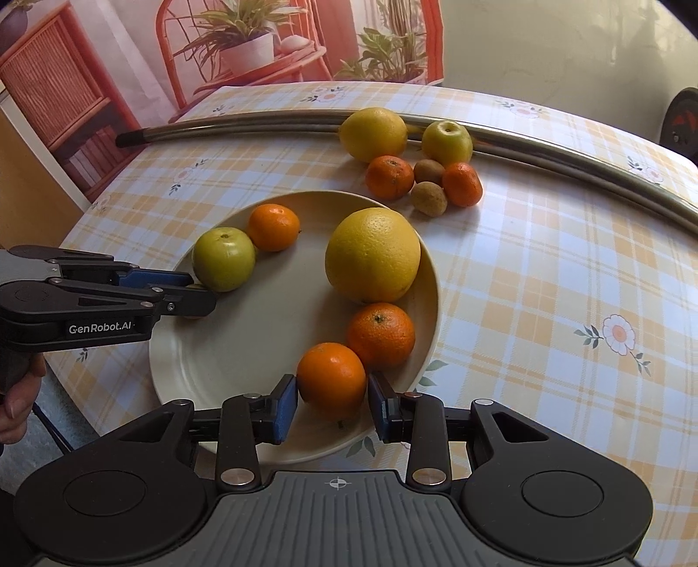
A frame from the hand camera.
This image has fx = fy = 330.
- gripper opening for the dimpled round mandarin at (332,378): 3 centimeters
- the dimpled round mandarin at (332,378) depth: 13 centimeters
